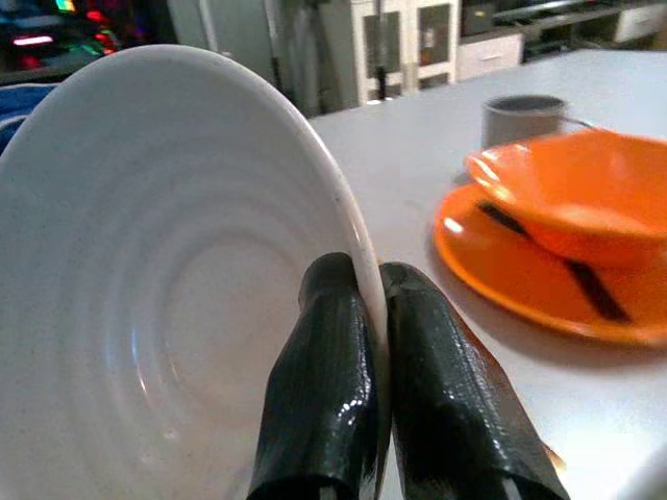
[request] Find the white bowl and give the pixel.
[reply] x=156, y=270
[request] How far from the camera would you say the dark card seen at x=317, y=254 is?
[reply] dark card not visible
